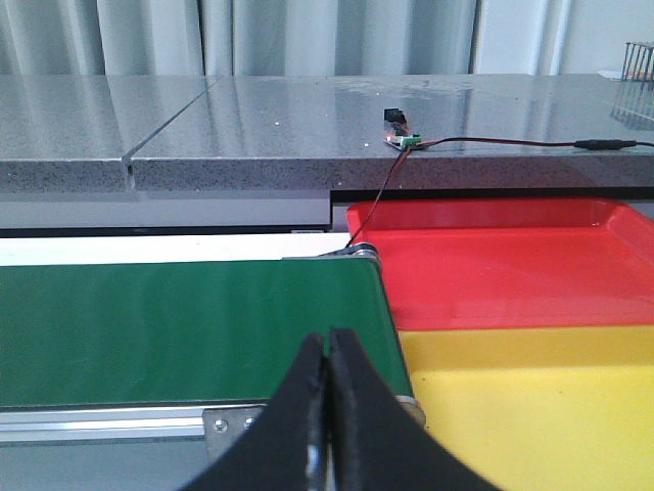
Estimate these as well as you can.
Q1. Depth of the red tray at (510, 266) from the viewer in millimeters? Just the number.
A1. 511

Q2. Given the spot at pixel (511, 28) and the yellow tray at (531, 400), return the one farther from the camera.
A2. spot at pixel (511, 28)

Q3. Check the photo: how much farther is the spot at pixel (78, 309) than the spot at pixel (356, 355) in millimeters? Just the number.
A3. 229

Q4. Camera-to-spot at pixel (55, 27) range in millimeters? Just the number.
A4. 1079

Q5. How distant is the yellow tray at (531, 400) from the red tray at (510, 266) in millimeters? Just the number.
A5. 192

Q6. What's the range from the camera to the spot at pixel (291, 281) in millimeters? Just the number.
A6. 359

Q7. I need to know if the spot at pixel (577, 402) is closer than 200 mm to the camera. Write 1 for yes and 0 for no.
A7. 0

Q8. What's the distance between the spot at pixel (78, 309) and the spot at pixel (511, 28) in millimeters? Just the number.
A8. 1033

